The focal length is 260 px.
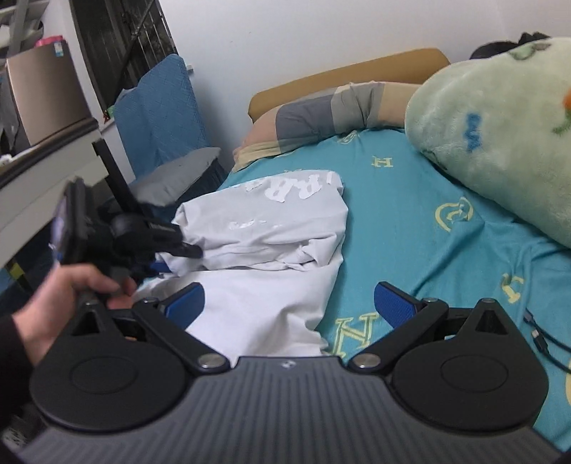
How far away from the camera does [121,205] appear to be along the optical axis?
2.550ft

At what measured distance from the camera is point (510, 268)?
0.20 meters

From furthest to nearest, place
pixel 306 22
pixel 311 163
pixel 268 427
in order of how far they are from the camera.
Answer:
pixel 306 22 > pixel 311 163 > pixel 268 427

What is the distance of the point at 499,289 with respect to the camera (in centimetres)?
18.7

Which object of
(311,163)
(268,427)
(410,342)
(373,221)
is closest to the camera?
(268,427)

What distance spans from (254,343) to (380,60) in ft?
3.41

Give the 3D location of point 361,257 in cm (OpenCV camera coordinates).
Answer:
(8.1, 4.3, 29.0)

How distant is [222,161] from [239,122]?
0.24 meters

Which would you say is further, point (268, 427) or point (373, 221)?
point (373, 221)

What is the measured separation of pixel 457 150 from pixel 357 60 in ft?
2.72

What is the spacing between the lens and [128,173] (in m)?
1.60

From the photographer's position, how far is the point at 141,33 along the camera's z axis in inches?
45.01

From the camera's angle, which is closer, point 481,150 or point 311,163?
point 481,150

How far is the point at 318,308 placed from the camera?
0.706ft

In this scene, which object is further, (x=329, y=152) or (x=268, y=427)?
(x=329, y=152)

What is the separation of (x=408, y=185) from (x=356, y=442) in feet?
1.34

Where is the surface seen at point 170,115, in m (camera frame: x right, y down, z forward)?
(-0.546, -0.476, 1.070)

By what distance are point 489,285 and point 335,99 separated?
24.63 inches

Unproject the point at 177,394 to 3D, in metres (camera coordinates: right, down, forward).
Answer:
(-0.023, 0.036, 0.042)

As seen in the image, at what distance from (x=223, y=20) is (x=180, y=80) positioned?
35.6 cm

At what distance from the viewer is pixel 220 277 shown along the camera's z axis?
0.29 metres

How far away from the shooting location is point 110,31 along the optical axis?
1.14 metres

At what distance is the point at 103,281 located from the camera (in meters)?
0.20
